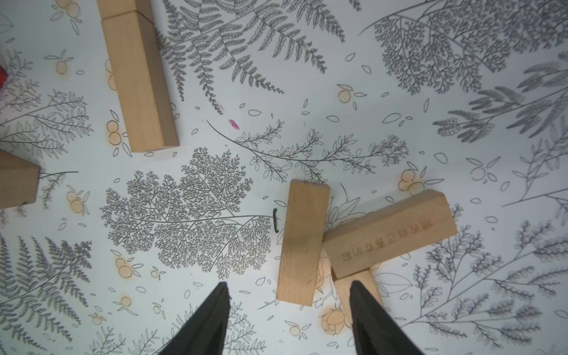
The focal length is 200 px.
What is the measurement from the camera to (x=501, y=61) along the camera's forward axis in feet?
0.38

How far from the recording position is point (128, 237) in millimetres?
153

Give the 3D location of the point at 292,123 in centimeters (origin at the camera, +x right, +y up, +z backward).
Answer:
(0.4, 3.4, -13.2)

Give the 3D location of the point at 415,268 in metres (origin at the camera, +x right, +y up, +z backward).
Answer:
(0.088, -0.057, -0.136)

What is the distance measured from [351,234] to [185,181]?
0.12 metres

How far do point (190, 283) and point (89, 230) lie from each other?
8.9 centimetres

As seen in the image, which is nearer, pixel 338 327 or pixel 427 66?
pixel 427 66

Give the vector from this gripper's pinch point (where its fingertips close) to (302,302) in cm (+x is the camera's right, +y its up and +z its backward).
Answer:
(1.0, -2.6, -3.6)

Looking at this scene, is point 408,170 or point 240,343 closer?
point 408,170

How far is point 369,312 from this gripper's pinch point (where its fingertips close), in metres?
0.04

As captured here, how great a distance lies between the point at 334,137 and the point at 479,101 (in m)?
0.09

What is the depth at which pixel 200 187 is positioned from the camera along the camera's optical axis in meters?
0.14

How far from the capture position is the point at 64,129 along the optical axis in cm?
14.7

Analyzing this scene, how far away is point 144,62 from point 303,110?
10.1 centimetres

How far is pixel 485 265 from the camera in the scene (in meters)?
0.13

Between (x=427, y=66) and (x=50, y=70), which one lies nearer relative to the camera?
(x=427, y=66)

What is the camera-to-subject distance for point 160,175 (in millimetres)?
144

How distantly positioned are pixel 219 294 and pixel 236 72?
0.395 ft

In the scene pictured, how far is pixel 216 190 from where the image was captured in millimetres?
142

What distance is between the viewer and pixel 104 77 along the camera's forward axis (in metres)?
0.14

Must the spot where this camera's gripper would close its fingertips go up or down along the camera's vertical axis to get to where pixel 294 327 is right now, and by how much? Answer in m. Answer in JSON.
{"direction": "down", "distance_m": 0.053}

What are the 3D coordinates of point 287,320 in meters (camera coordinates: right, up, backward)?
(0.001, -0.099, -0.149)

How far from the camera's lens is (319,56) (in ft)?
0.41

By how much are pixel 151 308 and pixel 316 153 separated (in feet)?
0.57

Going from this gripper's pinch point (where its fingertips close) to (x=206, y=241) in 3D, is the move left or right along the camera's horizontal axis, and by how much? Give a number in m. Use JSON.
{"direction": "left", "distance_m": 0.060}
